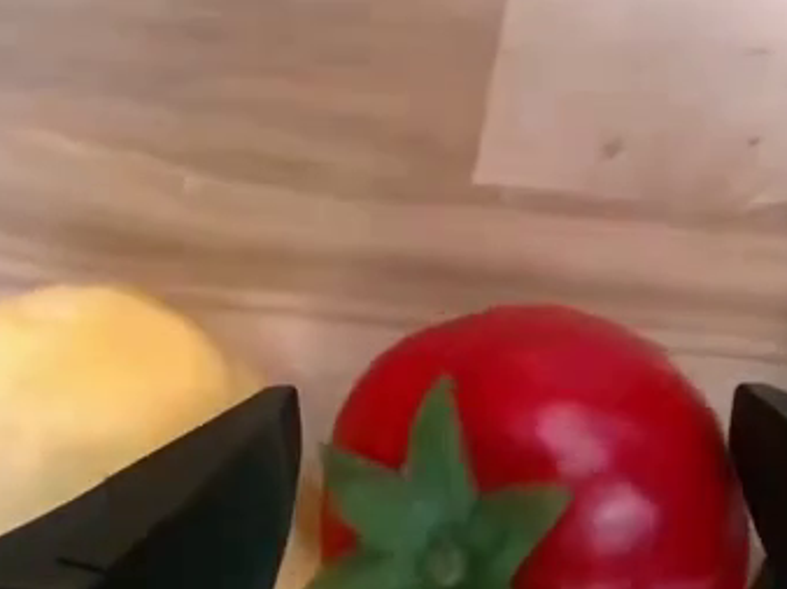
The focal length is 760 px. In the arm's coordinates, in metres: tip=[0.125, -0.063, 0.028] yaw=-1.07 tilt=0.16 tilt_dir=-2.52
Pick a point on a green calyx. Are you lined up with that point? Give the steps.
Green calyx: pixel (539, 508)
Spot straight below the gripper: (531, 418)
Gap right in the image ≈ -0.001 m
Gap up in the image ≈ 0.000 m
Image right, in the arm's axes = (cos(yaw), sin(yaw)) = (cos(-1.07), sin(-1.07)) = (0.480, -0.877)
Image up, in the arm's axes = (-sin(yaw), cos(yaw)) = (0.877, 0.480)
Move = gap right · image right + gap up · image up = -0.001 · (0.480, -0.877) + 0.000 · (0.877, 0.480) = (0.000, 0.001) m
Goal = tip + move = (0.125, -0.063) + (0.000, 0.001) = (0.125, -0.062) m
Distance to move = √(0.000² + 0.001²) = 0.001 m
Lined up (within 0.02 m)? 0.001 < 0.02, so yes
